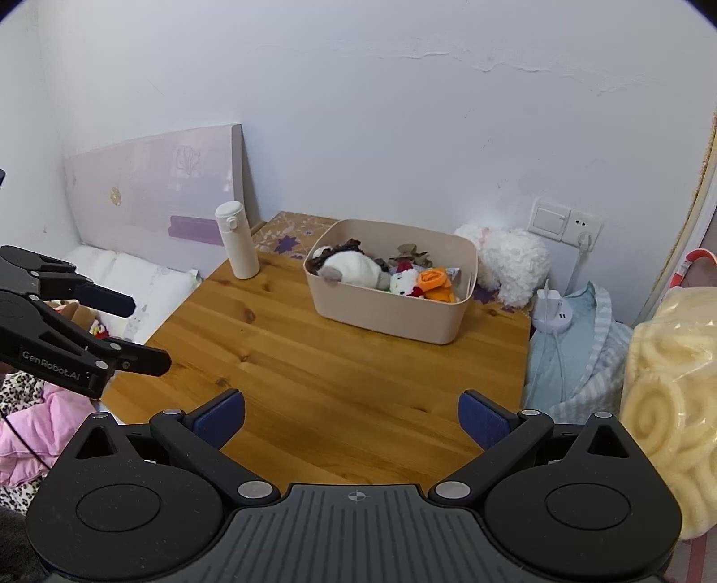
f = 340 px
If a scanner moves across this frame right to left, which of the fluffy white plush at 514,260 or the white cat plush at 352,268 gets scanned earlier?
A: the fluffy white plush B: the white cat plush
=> A
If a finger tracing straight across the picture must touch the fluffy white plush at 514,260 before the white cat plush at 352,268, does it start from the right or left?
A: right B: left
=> A
